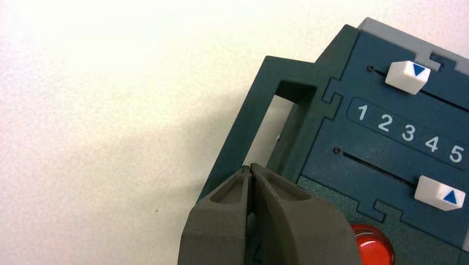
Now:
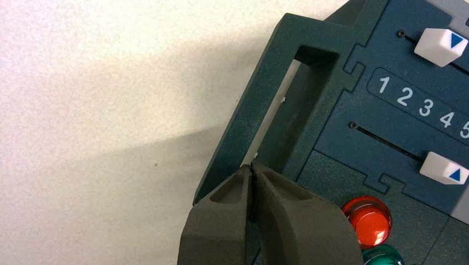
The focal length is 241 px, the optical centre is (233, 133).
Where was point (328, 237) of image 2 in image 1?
on the gripper
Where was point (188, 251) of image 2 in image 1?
on the gripper
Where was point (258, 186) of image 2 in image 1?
on the gripper
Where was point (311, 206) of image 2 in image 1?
on the gripper
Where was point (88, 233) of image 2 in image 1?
out of view
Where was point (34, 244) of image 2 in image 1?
out of view
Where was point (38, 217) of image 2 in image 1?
out of view
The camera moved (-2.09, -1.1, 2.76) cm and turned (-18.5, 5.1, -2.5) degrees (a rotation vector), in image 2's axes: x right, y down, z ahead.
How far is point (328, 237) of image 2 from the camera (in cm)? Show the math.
Match in image 1: it moves with the camera, so can't triangulate
Depth ≈ 7.0 cm
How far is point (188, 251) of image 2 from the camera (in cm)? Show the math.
Match in image 1: it moves with the camera, so can't triangulate
Depth ≈ 6.9 cm
